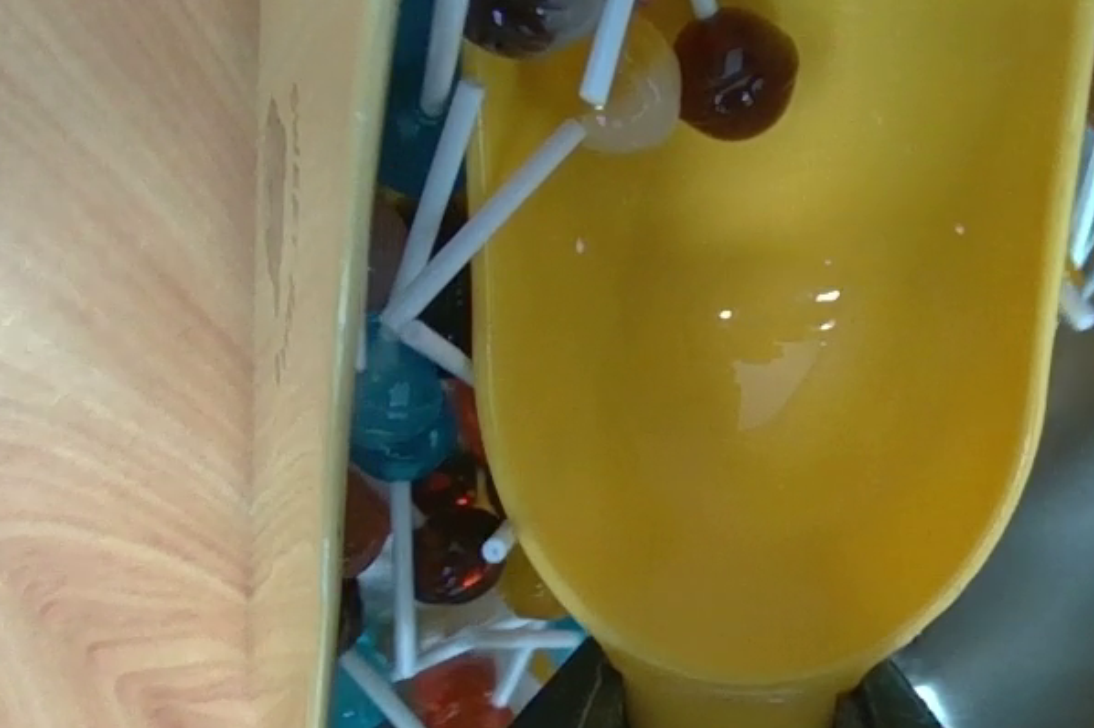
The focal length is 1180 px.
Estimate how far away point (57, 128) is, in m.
0.124
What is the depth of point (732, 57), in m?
0.113
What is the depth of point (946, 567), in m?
0.116
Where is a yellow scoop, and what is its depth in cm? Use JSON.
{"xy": [769, 299], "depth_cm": 12.1}
